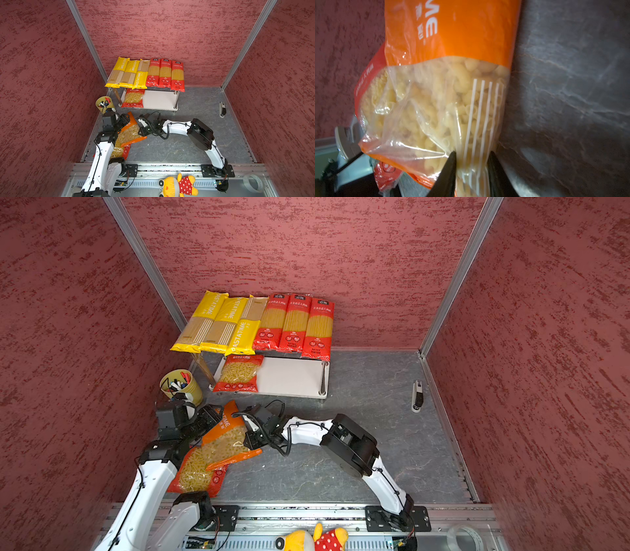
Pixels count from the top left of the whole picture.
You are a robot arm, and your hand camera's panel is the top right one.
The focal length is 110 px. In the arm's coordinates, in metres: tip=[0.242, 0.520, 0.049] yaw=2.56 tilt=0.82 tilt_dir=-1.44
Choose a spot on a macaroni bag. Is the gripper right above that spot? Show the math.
Macaroni bag: at (451, 51)
Where the gripper would land: (469, 159)
Gap right in the picture ≈ 0.005 m, ignoring height (the point only appears left of the landing spot because of the viewpoint)
Gap up in the picture ≈ 0.078 m
Picture right, in the arm's axes = (cos(yaw), sin(yaw)) = (cos(2.56), sin(2.56)) = (-0.836, 0.549)
Picture up, in the arm's axes = (-sin(yaw), cos(yaw)) = (-0.549, -0.836)
Move = gap right * picture right + gap up * picture up = 0.005 * (-0.836, 0.549) + 0.078 * (-0.549, -0.836) = (-0.047, -0.062) m
New position = tip + move = (0.242, 0.520) + (-0.047, -0.062) = (0.195, 0.458) m
Length of the move = sqrt((-0.047)^2 + (-0.062)^2) = 0.078 m
Lined up (within 0.02 m)? 0.078 >= 0.02, so no
